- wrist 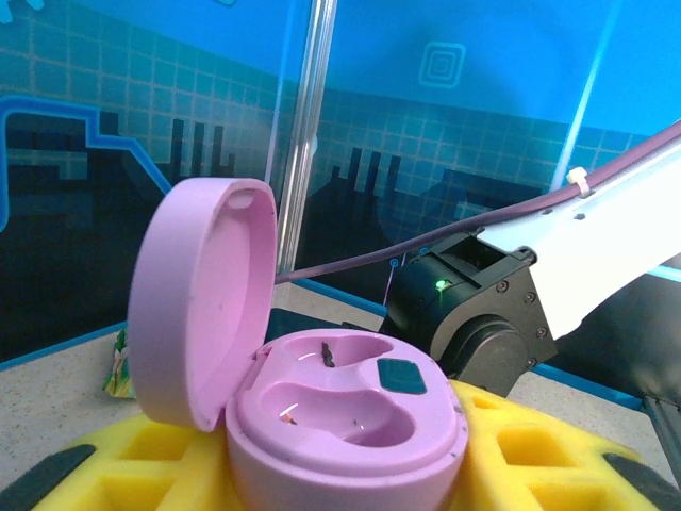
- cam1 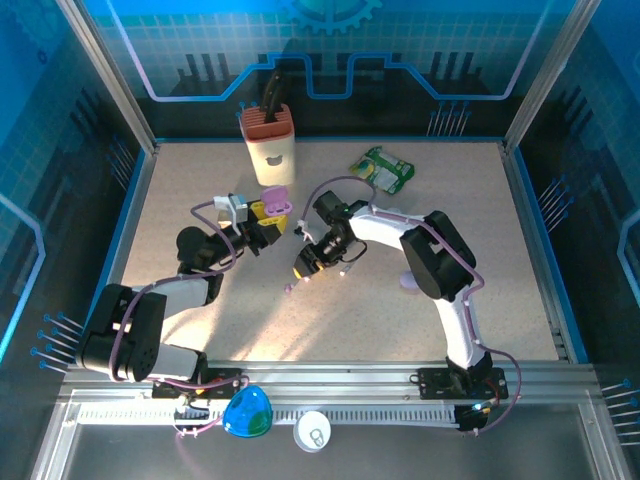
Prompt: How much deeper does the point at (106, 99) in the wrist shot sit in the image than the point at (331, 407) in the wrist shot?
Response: 0.448 m.

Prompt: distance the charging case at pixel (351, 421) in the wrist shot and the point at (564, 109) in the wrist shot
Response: 0.759 m.

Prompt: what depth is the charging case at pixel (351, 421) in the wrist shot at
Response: 0.068 m.

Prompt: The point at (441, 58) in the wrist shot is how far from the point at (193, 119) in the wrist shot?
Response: 0.450 m.

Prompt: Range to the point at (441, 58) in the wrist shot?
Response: 0.748 m.

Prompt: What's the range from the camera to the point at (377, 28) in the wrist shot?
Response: 0.790 m.

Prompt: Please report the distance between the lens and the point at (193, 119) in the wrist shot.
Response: 0.644 m.

